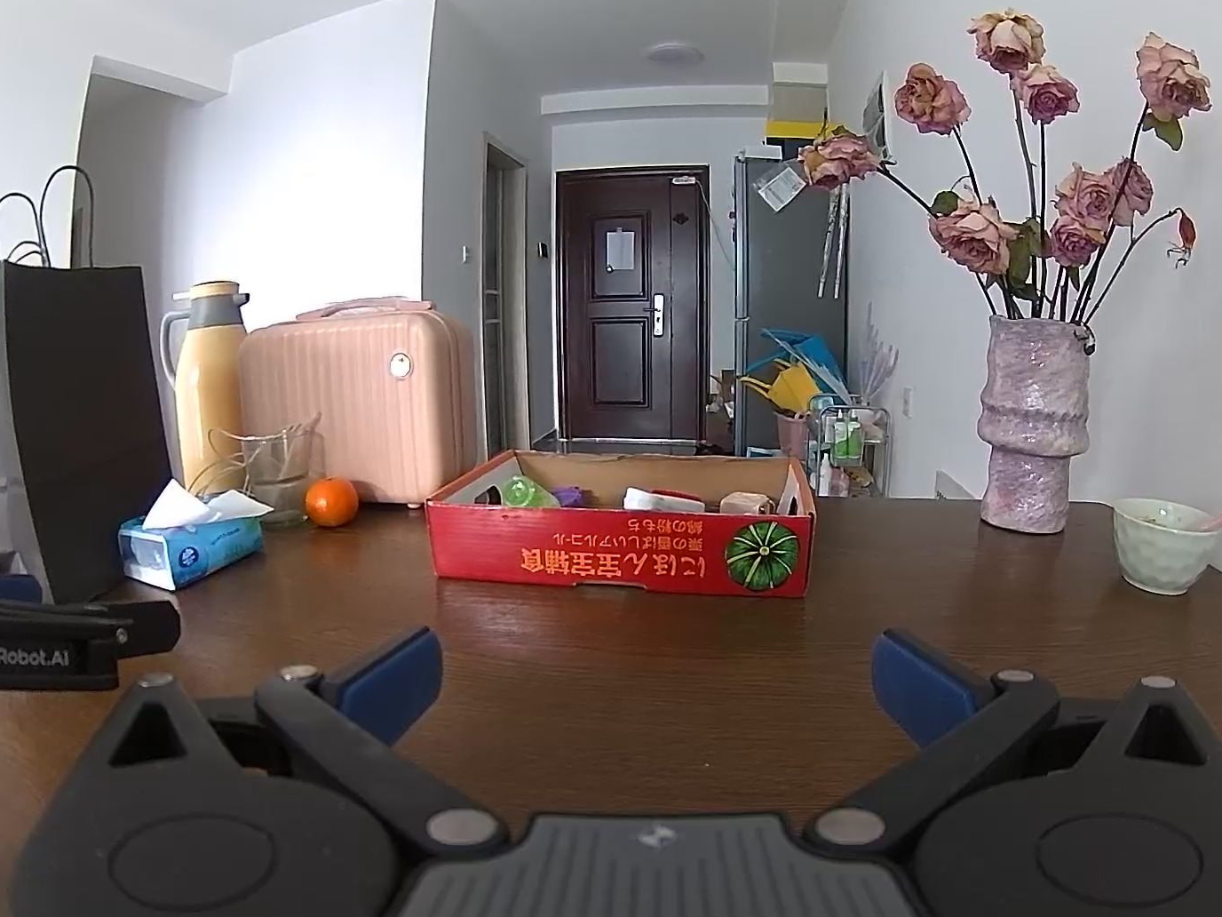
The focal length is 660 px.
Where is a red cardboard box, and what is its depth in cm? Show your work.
Location: (748, 555)
Edge pixels: (426, 513), (814, 529)
Apparent size = sqrt((814 - 426)**2 + (529 - 513)**2) = 388 px
True size ~ 32.5 cm
Distance from the camera = focal length * true size / apparent size = 660 * 32.5 / 388 = 55.3 cm
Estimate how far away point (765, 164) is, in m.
3.01
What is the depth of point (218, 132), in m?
2.74
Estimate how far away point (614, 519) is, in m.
0.53
